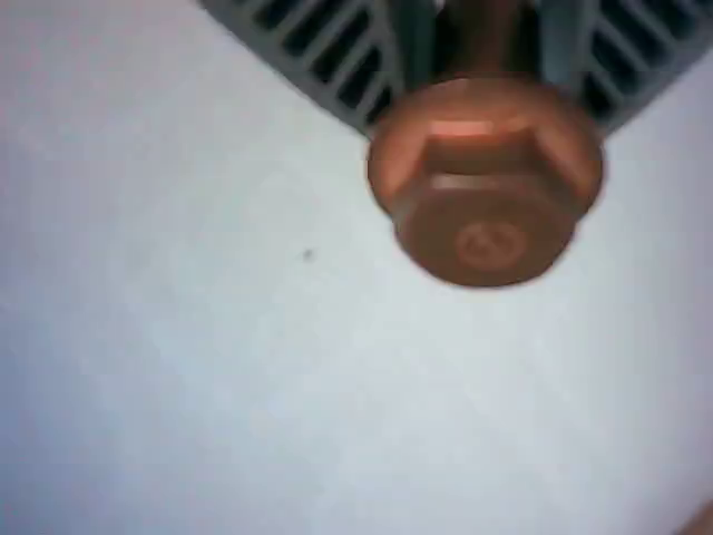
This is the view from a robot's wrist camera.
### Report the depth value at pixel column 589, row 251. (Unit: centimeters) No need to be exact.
24cm

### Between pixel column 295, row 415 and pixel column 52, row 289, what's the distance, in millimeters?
151mm

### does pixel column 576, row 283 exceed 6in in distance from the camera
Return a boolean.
True

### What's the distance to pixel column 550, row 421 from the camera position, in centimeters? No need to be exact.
26cm

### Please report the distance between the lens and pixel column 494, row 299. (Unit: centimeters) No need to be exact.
25cm

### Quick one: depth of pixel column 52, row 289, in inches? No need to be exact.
11in

